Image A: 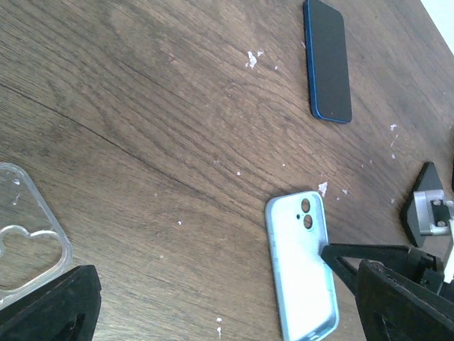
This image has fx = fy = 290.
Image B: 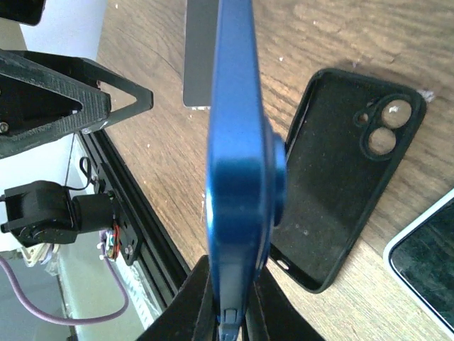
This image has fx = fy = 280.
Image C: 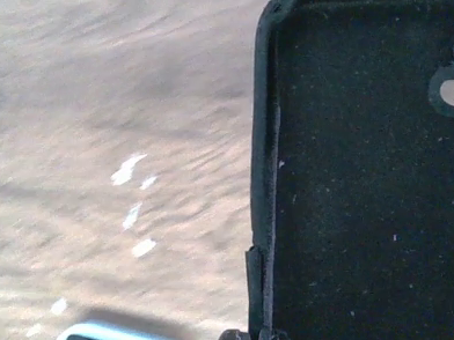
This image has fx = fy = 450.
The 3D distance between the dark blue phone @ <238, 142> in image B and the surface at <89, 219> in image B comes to forty-five centimetres.
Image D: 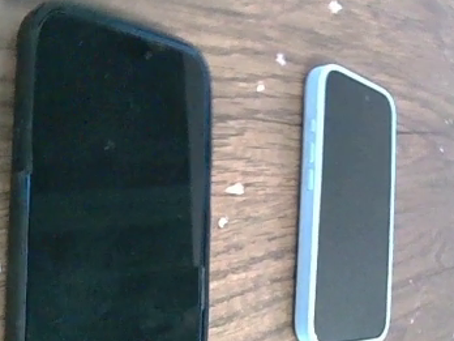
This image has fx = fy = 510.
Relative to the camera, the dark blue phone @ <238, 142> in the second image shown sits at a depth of five centimetres.
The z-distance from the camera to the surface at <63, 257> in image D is seventeen centimetres.
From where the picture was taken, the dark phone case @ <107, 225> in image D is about eighteen centimetres away.
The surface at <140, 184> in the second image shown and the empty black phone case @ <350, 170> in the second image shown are thirty-two centimetres apart.
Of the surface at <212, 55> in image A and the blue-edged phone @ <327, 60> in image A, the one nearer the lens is the surface at <212, 55> in image A.
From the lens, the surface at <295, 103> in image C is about ten centimetres away.
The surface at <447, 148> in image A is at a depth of fifty-six centimetres.
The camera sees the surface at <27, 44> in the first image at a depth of nineteen centimetres.
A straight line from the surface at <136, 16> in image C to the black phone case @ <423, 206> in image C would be twenty-three centimetres long.
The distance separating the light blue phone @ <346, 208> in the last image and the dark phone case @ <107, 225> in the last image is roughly fourteen centimetres.
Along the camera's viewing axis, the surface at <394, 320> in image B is seventeen centimetres out.
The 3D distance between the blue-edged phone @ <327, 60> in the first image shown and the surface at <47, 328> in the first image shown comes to thirty-seven centimetres.
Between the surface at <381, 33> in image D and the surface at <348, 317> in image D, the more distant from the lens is the surface at <381, 33> in image D.
